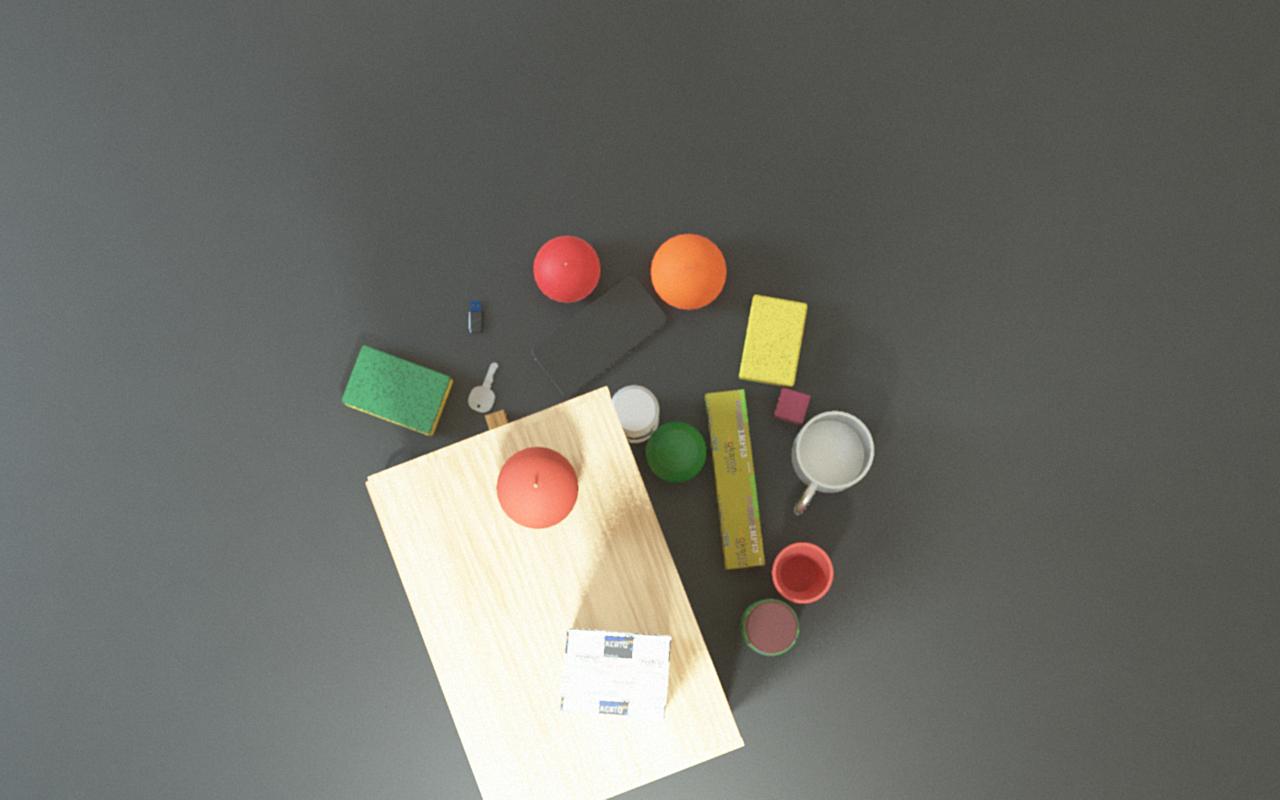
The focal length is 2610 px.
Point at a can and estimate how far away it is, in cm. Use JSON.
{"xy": [636, 412], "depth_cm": 278.7}
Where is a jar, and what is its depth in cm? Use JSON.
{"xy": [769, 627], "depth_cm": 279.6}
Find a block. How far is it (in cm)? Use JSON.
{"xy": [791, 406], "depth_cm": 289.0}
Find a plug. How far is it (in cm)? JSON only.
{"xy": [475, 317], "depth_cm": 292.3}
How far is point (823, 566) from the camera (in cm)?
285.1
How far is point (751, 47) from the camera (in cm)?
295.5
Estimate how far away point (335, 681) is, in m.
2.898
